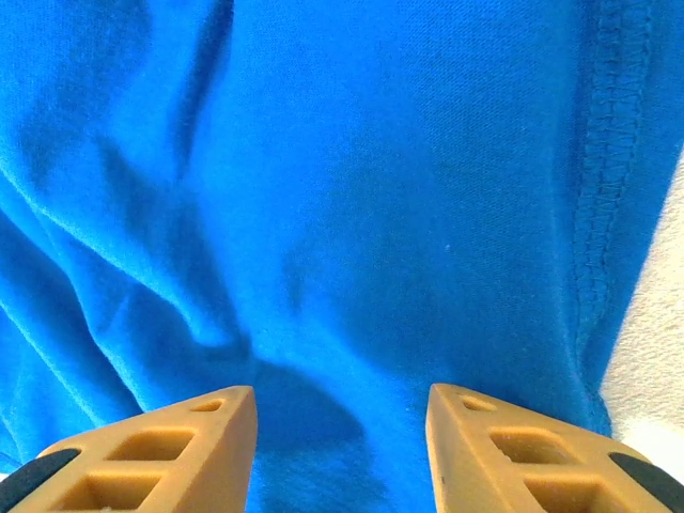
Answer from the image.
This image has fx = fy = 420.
Operator: Which one is closer to the lens, pixel 404,236 or pixel 347,480, in this image? Tell me briefly.
Robot: Measured from the camera, the closer of pixel 404,236 and pixel 347,480 is pixel 404,236.
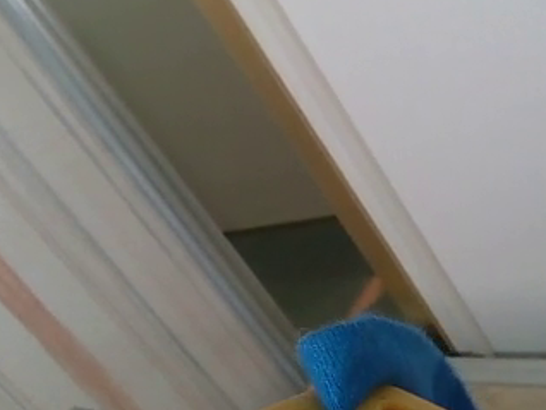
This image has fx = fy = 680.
Operator: Which one is closer to the lens, pixel 26,102 or pixel 323,259, in this image? Tell me briefly.
Robot: Measured from the camera, the closer of pixel 26,102 and pixel 323,259 is pixel 26,102.
